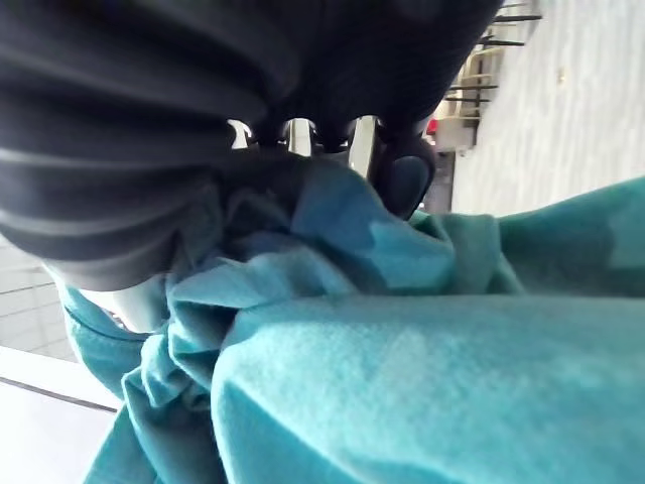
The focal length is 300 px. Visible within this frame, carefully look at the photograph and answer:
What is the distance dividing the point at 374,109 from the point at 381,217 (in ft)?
0.076

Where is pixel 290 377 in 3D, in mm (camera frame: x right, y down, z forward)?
(-5, 25, 63)

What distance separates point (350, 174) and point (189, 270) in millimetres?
45

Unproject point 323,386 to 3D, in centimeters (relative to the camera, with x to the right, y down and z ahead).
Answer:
(0.2, 2.5, 5.7)

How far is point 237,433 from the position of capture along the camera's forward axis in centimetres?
6.8

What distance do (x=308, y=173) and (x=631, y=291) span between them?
0.090 m

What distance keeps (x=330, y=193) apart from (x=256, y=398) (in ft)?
0.158

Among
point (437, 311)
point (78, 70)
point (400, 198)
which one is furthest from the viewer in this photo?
point (400, 198)

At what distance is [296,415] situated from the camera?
60 millimetres

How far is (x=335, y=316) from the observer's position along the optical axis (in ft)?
0.224

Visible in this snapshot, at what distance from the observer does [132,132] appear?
48 mm

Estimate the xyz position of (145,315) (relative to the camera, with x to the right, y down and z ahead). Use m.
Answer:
(-0.046, 0.017, 0.085)

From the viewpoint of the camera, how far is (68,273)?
67 millimetres

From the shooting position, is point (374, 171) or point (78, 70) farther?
point (374, 171)

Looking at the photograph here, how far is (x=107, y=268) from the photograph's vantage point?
0.071 metres

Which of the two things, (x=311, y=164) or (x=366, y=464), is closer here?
(x=366, y=464)

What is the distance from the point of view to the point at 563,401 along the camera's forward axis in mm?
42

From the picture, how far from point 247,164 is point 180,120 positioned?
0.020 metres

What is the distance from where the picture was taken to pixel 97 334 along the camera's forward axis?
4.38 inches

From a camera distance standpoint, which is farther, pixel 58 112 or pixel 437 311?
pixel 437 311

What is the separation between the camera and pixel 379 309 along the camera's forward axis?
6.8cm

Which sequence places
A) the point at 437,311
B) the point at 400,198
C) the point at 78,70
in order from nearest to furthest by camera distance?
the point at 78,70, the point at 437,311, the point at 400,198
